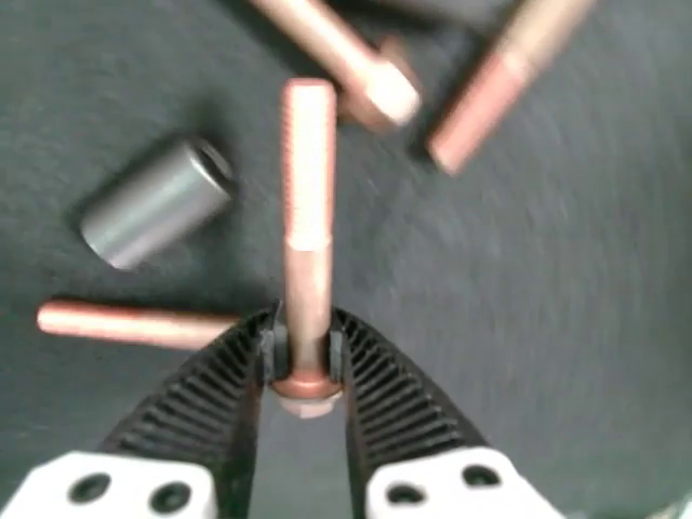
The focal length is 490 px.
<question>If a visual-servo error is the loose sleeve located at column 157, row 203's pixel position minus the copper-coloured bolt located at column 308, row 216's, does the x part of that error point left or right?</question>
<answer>left</answer>
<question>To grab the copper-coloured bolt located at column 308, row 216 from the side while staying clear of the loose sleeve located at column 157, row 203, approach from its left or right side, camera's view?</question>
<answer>right</answer>
